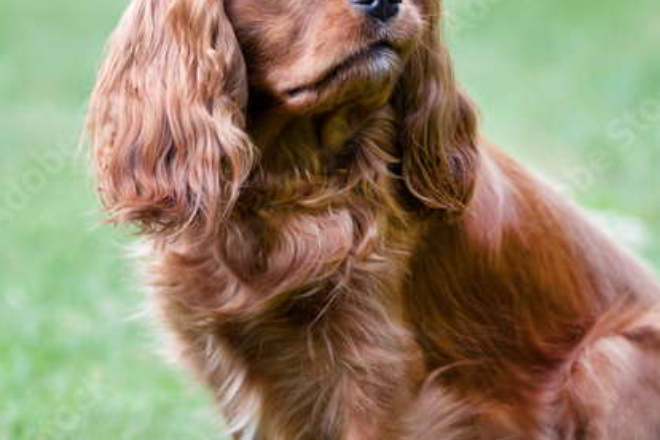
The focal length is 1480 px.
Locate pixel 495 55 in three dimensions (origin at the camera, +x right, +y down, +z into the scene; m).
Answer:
(1.06, -1.06, 9.48)

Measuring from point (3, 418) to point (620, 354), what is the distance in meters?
2.31

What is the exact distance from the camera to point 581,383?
3635 mm

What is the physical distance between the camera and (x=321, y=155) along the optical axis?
3423mm

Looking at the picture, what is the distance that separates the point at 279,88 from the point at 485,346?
2.80ft

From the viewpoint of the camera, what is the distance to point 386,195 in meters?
3.42

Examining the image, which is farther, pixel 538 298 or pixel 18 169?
pixel 18 169

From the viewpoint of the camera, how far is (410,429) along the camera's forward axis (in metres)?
3.46

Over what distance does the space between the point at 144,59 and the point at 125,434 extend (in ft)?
6.31

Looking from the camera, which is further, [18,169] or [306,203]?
[18,169]

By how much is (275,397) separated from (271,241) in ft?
1.42

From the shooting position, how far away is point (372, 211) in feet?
11.1

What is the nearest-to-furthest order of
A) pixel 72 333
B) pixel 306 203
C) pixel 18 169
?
pixel 306 203
pixel 72 333
pixel 18 169

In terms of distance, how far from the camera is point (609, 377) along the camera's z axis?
360 cm

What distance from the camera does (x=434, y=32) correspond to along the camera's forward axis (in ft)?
11.4

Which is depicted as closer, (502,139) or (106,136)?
(106,136)

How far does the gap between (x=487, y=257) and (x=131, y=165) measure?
89 centimetres

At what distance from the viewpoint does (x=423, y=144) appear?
11.3ft

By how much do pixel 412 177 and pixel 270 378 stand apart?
58cm

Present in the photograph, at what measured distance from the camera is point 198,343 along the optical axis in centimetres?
358

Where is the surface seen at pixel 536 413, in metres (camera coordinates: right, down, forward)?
(0.52, 0.49, 3.71)

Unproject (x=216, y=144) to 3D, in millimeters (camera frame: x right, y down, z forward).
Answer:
(-248, -166, 3263)

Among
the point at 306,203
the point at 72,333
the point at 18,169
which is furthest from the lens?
the point at 18,169
